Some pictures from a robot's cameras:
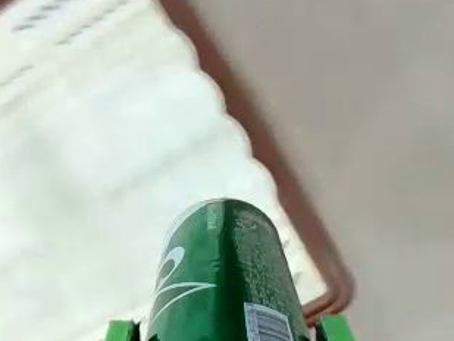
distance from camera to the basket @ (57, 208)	19.2 in.
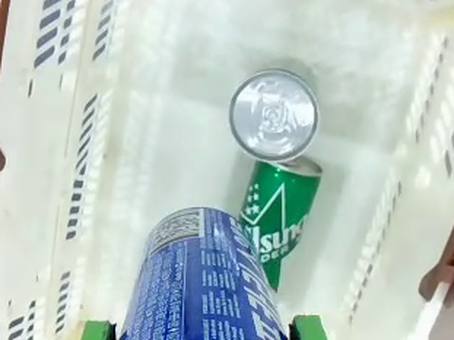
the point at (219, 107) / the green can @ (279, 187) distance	3.5 in.
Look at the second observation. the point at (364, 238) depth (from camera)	17.1 in.
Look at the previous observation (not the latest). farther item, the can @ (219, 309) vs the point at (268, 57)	The point at (268, 57).
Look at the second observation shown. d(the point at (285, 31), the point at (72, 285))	11.1 in.
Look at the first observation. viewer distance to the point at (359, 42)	18.2 in.
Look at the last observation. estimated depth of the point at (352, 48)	15.8 in.
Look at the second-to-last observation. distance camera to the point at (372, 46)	18.2 in.
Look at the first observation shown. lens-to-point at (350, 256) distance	19.1 in.
